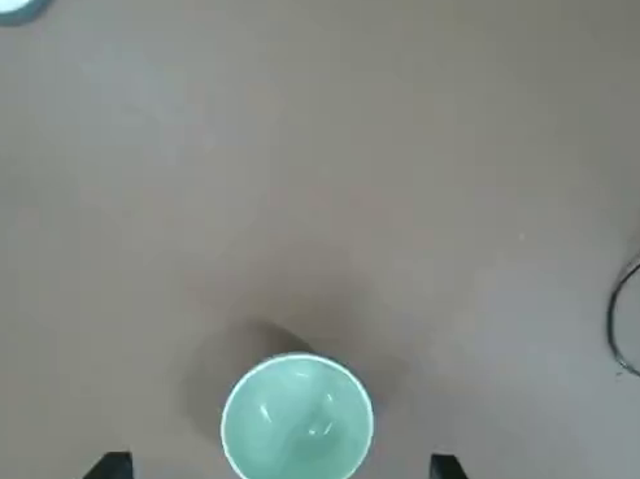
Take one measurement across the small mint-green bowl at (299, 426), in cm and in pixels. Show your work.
True size ≈ 12.2 cm
Edge pixels: (221, 425), (373, 425)
Size in pixels = 373 - 221 = 152 px
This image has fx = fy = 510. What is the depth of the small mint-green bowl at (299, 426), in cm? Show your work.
Distance from the camera = focal length * true size / size in pixels = 510 * 12.2 / 152 = 40.9 cm
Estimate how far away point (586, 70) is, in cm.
43.0
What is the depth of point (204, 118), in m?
0.400
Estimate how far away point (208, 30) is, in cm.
39.0
